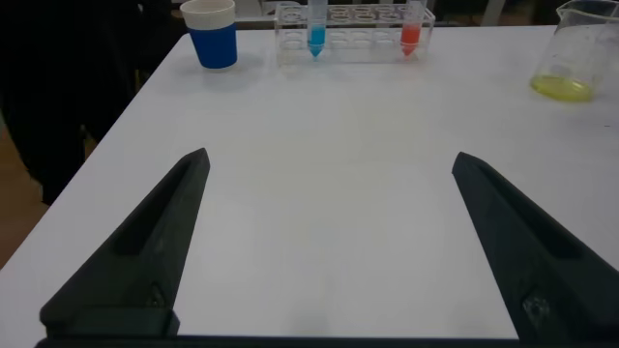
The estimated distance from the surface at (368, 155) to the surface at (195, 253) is 20 cm.
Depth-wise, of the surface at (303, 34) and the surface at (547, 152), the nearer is the surface at (547, 152).
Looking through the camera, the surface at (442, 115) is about 40 cm away.
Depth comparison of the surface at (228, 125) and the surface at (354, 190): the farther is the surface at (228, 125).
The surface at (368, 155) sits 34 cm from the camera.
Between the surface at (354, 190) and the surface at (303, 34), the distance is 36 cm.
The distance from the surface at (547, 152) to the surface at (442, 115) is 12 cm.
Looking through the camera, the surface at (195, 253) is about 26 cm away.
